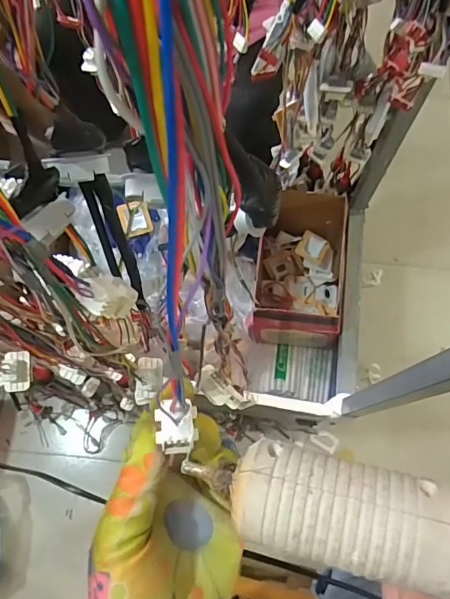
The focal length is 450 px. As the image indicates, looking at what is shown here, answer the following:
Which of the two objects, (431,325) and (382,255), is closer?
(431,325)

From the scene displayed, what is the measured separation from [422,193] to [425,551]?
164.4 cm

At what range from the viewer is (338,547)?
0.162m

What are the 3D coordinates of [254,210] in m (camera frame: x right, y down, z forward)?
(0.018, -0.055, 0.284)

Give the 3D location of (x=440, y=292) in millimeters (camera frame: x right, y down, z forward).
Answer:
(580, -20, 1226)

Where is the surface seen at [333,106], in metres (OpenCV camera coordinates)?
(0.172, -0.306, 0.723)

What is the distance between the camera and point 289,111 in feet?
2.353

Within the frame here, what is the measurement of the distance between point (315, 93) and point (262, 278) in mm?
482

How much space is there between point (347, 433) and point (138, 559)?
100.0 cm

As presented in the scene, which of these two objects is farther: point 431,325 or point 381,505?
point 431,325

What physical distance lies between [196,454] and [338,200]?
2.630ft

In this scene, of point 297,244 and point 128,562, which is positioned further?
point 297,244

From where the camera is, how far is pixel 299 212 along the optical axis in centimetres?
101.0

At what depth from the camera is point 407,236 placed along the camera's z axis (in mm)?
1746

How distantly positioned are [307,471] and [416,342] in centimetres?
110.6

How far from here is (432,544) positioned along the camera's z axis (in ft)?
0.509

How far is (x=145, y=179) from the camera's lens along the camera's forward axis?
27.2 centimetres

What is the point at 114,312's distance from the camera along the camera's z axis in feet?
0.837

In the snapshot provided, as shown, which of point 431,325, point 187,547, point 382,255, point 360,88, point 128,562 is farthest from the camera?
point 382,255

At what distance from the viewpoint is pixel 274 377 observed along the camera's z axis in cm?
99.9

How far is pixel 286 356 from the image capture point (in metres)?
1.011

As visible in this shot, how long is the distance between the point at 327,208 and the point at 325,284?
16.8 cm

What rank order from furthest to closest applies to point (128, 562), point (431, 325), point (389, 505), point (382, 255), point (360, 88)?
point (382, 255) → point (431, 325) → point (360, 88) → point (128, 562) → point (389, 505)
